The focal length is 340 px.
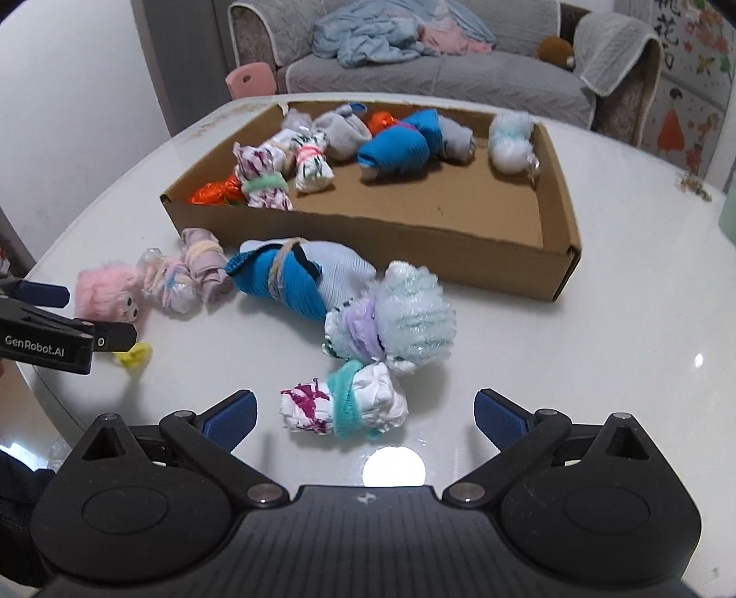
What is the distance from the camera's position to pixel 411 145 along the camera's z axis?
0.867ft

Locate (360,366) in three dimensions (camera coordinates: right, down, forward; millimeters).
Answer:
(-1, 22, 152)

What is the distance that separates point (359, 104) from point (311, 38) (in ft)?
4.22

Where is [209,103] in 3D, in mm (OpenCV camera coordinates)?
(-945, -1314, 1668)

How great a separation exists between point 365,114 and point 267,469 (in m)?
0.36

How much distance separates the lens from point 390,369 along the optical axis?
147 millimetres

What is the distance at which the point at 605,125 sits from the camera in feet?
2.63

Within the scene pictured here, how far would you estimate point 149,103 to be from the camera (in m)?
1.02

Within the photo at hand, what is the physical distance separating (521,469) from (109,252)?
1.272ft

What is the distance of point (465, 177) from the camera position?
288 mm

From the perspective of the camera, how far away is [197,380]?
0.622 feet

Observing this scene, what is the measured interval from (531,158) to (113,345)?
0.35m

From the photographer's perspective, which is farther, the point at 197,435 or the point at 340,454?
the point at 340,454

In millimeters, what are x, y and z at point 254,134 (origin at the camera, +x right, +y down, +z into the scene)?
(-120, -202, 329)

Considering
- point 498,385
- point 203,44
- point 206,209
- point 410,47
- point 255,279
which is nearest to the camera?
point 498,385

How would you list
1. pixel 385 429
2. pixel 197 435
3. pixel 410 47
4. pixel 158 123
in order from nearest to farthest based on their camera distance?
1. pixel 197 435
2. pixel 385 429
3. pixel 410 47
4. pixel 158 123

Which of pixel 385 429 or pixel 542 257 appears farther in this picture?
pixel 542 257

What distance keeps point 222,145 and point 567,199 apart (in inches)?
12.09

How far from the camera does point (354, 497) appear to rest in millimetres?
56

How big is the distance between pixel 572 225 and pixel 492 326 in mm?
81

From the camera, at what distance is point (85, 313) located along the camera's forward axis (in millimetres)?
178

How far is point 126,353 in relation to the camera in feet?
0.62

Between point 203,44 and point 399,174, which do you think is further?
point 203,44
